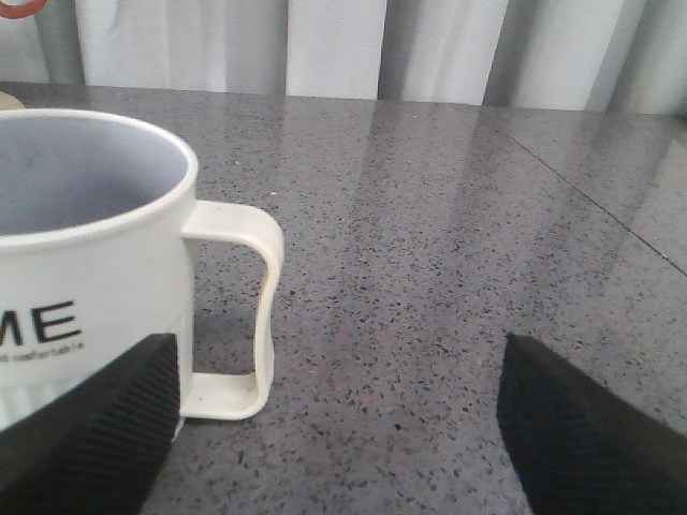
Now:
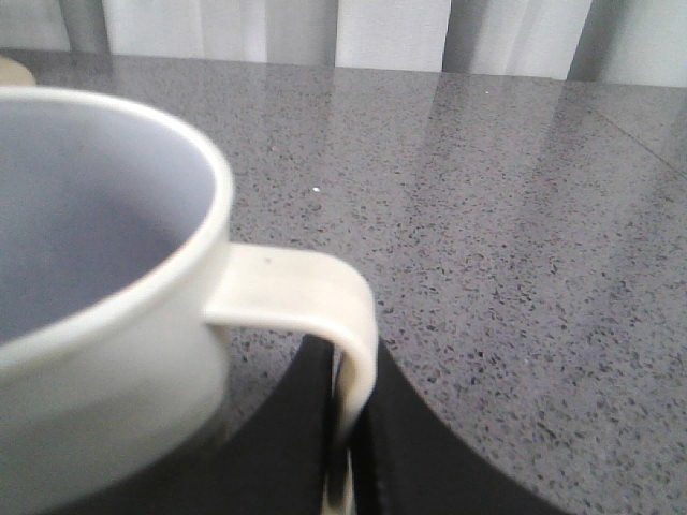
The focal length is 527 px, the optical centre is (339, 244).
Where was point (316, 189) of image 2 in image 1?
[273, 193]
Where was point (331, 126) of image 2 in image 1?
[284, 144]
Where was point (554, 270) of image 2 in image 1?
[457, 248]
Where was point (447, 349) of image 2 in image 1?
[374, 301]
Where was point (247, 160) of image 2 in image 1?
[215, 172]
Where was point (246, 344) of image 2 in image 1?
[225, 301]
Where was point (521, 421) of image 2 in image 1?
[424, 343]
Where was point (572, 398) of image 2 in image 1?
[462, 329]
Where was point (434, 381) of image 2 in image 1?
[365, 321]
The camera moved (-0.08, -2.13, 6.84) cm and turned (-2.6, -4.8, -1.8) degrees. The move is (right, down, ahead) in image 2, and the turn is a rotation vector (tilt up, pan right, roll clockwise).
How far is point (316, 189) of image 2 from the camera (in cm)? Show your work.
Same point in image 1: (273, 193)
Lens distortion: small
With the camera's turn undone = (273, 193) rotated by (2.6, 4.8, 1.8) degrees = (319, 168)
Parallax in y = 168 - 189 = -21 px
Pixels from centre = 168 - 244 = -76 px
Depth = (focal length * move down - pixels from centre * move ahead) / parallax = (527 * (-2.13) - (-76) * 6.84) / (-21) = (-1122.51 - (-519.84)) / (-21) = -602.67 / (-21) = 28.7 cm
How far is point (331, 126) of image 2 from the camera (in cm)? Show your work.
Same point in image 1: (284, 144)
Lens distortion: small
With the camera's turn undone = (284, 144) rotated by (2.6, 4.8, 1.8) degrees = (332, 119)
Parallax in y = 119 - 126 = -7 px, too small to triangulate
Depth ≈ 35.2 cm
